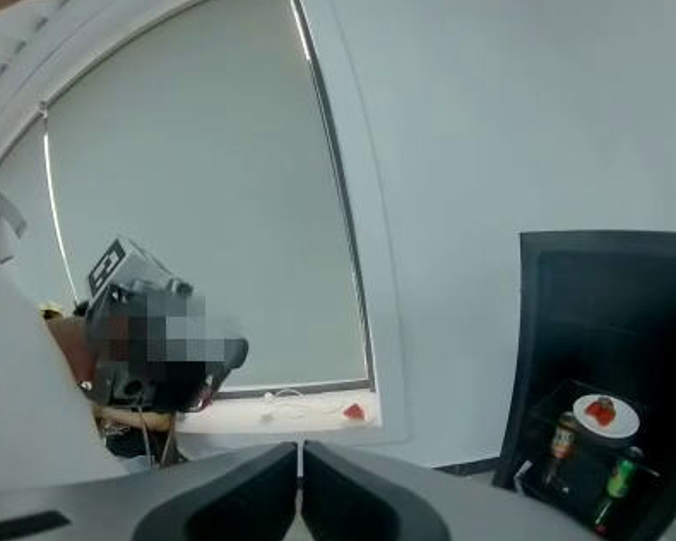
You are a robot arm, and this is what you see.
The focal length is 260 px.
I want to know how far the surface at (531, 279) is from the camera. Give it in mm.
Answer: 439 mm.
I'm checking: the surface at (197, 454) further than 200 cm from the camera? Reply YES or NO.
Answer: NO.
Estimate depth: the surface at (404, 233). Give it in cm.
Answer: 83.5 cm.
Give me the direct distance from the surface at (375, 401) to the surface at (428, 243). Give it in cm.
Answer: 67.9 cm.
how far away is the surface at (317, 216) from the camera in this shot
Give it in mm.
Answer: 982 mm.
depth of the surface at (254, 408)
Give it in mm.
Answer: 1063 mm.
